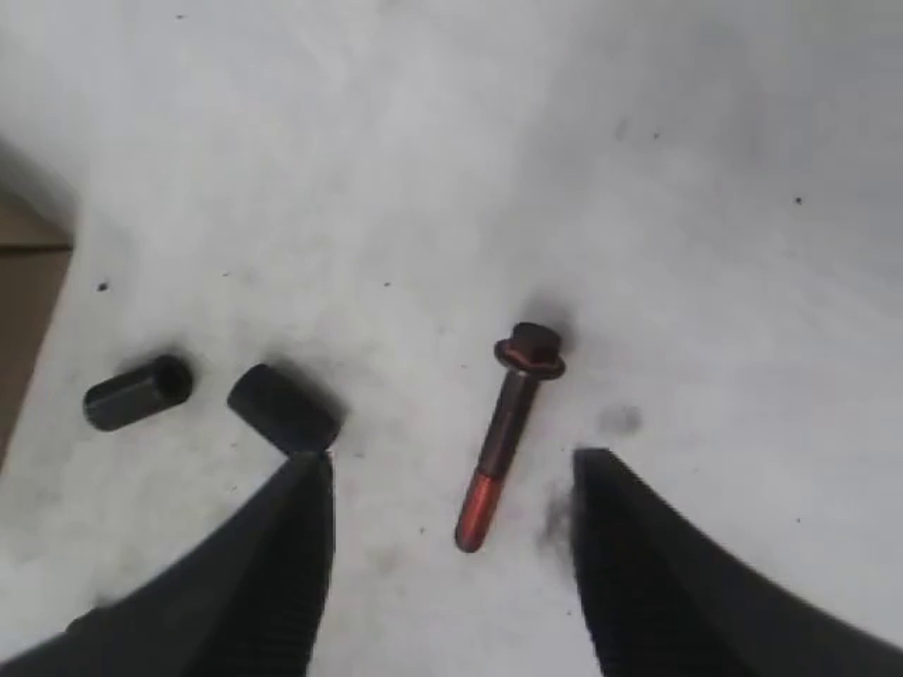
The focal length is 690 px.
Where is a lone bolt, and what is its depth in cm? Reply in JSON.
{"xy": [512, 430], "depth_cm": 19.1}
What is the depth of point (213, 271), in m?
0.23
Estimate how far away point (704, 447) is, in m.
0.19
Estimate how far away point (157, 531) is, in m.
0.26
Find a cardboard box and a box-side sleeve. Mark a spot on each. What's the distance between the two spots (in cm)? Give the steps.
Cardboard box: at (21, 323), depth: about 25.0 cm
Box-side sleeve: at (137, 391), depth: about 22.4 cm
Gap in the image plane: about 5.7 cm
Depth gap = 25.0 - 22.4 = 2.6 cm
Total distance = sqrt(gap in the image plane^2 + depth gap^2) = sqrt(5.7^2 + 2.6^2) = 6.3 cm
